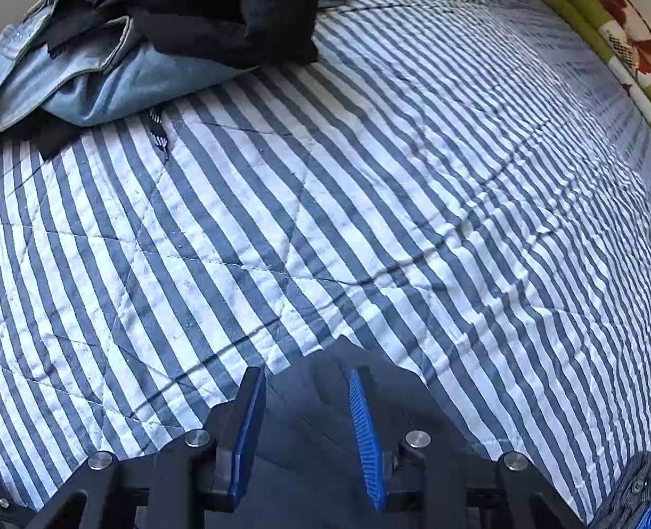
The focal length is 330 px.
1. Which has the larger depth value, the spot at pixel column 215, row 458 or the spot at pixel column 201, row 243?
spot at pixel column 201, row 243
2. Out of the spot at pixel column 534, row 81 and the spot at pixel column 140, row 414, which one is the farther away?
spot at pixel column 534, row 81
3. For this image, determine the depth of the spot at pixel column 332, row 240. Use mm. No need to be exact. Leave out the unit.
203
